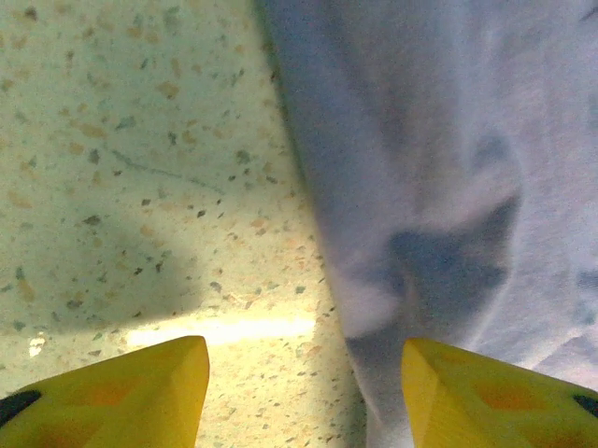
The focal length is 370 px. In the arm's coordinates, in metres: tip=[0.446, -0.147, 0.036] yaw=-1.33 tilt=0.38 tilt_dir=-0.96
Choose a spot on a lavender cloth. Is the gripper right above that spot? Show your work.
Lavender cloth: at (445, 116)
Going straight down, the gripper lands at: (280, 313)
Error right in the image ≈ 0.047 m
Error up in the image ≈ 0.058 m
Image right, in the arm's axes = (cos(yaw), sin(yaw)) = (cos(-1.33), sin(-1.33)) = (0.238, -0.971)
Image up, in the arm's axes = (-sin(yaw), cos(yaw)) = (0.971, 0.238)
Move = error right · image right + error up · image up = 0.047 · (0.238, -0.971) + 0.058 · (0.971, 0.238) = (0.068, -0.032) m
Target = tip + move = (0.446, -0.147) + (0.068, -0.032) = (0.514, -0.179) m
Length of the move = √(0.068² + (-0.032)²) = 0.075 m
Lined up (within 0.02 m)? 0.075 ≥ 0.02, so no
